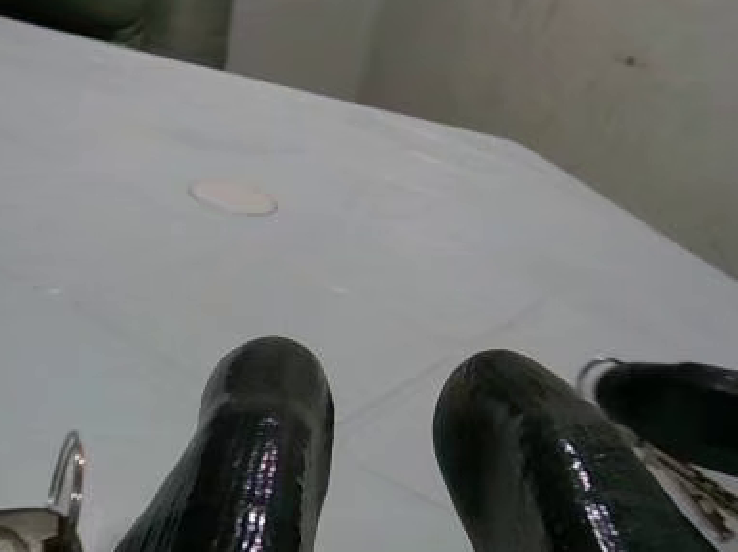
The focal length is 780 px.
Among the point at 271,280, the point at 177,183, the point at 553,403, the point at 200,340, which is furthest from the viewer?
the point at 177,183

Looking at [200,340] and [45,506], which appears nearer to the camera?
[45,506]

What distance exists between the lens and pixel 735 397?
0.715 feet

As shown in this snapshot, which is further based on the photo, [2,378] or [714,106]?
[714,106]

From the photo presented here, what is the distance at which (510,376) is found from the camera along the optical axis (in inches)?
3.54

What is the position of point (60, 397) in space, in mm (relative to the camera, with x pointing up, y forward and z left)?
(-37, 227, 94)

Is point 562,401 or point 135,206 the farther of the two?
point 135,206

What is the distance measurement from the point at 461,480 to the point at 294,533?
0.03 metres

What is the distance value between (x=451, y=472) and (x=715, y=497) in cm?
21.5

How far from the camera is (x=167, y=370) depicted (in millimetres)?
257

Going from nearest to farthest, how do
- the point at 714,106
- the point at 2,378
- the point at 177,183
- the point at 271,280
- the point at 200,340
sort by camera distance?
the point at 2,378 < the point at 200,340 < the point at 271,280 < the point at 177,183 < the point at 714,106

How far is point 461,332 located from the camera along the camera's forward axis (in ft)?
1.17

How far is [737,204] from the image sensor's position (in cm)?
83.3

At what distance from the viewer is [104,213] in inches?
14.32

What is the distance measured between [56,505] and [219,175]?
1.001ft

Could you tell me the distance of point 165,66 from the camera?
0.71 meters

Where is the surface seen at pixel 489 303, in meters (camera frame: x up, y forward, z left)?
(-0.015, 0.401, -0.063)

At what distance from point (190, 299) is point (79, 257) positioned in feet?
0.17

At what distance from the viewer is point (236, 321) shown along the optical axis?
0.30 meters

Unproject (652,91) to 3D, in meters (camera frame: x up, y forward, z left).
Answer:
(0.216, 0.918, -0.331)

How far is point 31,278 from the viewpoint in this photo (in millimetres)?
287
